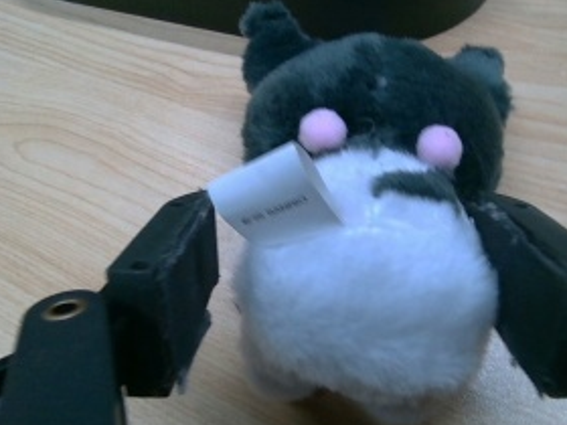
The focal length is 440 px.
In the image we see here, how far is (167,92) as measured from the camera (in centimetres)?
19.1

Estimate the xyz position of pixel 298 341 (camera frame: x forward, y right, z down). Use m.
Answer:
(0.089, 0.003, 0.026)

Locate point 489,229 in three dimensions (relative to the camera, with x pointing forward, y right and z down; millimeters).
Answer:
(84, 40, 3)

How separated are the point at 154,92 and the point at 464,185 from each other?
0.14 meters

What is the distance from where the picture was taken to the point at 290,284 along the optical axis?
8.0cm

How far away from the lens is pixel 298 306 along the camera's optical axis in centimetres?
8.6

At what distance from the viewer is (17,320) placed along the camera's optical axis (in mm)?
133

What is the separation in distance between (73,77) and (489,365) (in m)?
0.20

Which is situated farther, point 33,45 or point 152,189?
point 33,45

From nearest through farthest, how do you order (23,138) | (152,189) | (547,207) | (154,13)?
(547,207)
(152,189)
(23,138)
(154,13)

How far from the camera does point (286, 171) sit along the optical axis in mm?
77

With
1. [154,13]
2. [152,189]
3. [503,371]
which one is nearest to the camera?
[503,371]

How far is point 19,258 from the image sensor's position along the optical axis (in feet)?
0.48

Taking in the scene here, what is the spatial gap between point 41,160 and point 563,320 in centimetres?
17.7

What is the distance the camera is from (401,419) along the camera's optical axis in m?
0.10

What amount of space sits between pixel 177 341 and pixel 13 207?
119 millimetres

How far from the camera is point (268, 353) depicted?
83mm

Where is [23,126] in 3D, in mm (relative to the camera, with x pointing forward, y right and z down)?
(187, -108, -36)

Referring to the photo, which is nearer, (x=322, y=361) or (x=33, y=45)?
(x=322, y=361)

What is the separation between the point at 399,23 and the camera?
0.18 meters

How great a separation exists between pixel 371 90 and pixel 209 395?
88mm

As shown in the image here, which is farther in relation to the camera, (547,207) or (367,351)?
(547,207)
